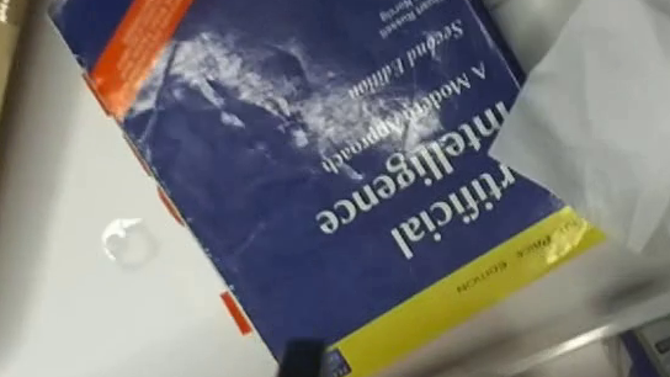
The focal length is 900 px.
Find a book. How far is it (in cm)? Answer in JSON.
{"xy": [285, 41], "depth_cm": 43.7}
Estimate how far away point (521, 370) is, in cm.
49.5
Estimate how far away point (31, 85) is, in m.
0.489
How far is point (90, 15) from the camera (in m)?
0.440
